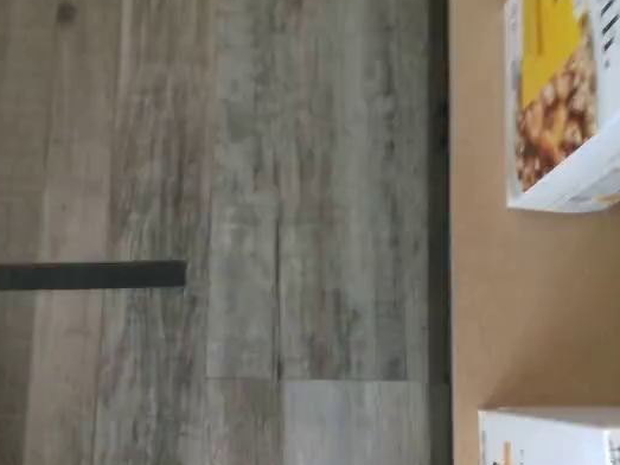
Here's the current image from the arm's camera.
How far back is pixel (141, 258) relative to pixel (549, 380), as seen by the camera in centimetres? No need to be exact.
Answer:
about 9cm
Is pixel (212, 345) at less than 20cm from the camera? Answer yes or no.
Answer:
no
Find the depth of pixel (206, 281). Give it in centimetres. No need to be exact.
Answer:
about 49cm
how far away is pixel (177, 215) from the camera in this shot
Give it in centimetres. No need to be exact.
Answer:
about 50cm
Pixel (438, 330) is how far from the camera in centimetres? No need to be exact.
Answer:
about 48cm
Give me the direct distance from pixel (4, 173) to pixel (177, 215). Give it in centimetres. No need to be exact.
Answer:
about 13cm
